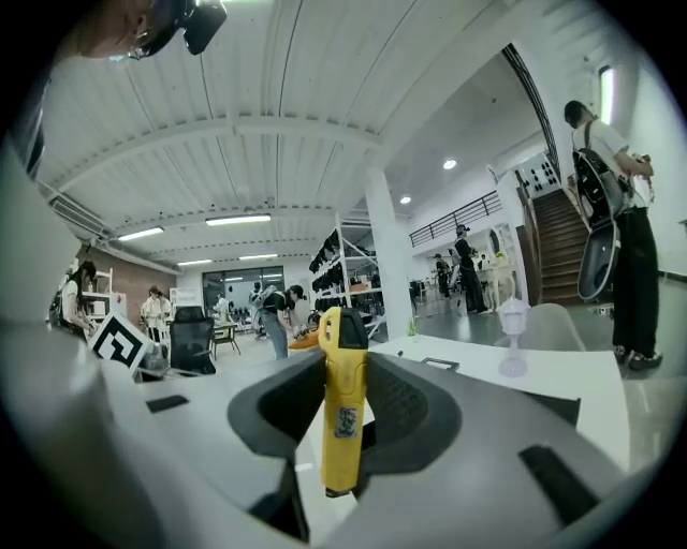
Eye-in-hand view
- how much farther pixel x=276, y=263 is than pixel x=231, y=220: 291 centimetres
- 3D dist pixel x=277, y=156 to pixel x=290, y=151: 19 centimetres
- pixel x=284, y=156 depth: 187 centimetres
